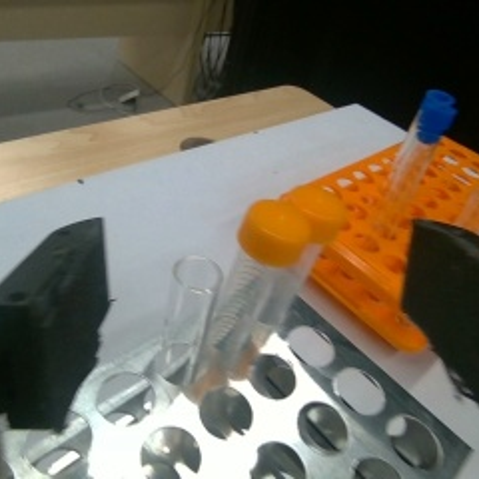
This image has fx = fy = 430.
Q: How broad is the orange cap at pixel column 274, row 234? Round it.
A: A grasp on the orange cap at pixel column 274, row 234 requires a jaw opening of about 2cm.
